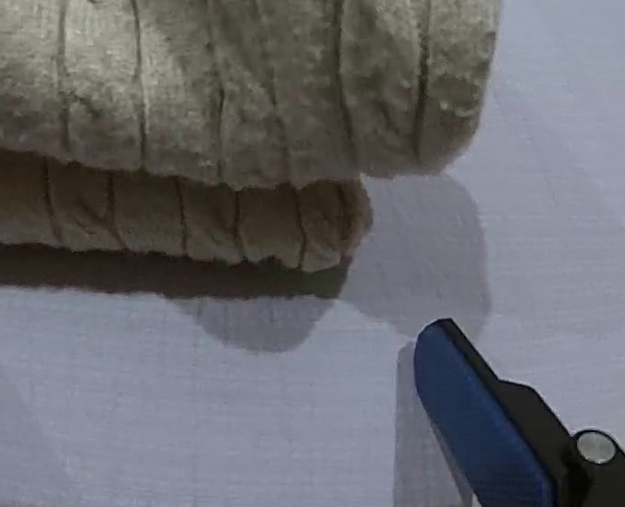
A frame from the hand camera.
Prompt: Using depth, how far is point (x=545, y=387) from point (x=575, y=395)?
Response: The distance is about 1.1cm.

Prompt: is point (x=545, y=387) nearer to camera compared to point (x=464, y=406)
Answer yes or no.
Response: No.

Prompt: Is it the case that point (x=489, y=393) lies farther from the camera than point (x=133, y=328)? Answer yes or no.
Response: No.

Prompt: Which one is more distant from the lens: point (x=575, y=395) or point (x=520, y=464)?
Response: Point (x=575, y=395) is deeper.

Prompt: How far away does point (x=137, y=48) sit from the point where this was shot?
Response: About 8.7cm from the camera.

Prompt: Please give distance of point (x=464, y=406) from point (x=520, y=464).
Response: Roughly 2.5cm in a straight line.

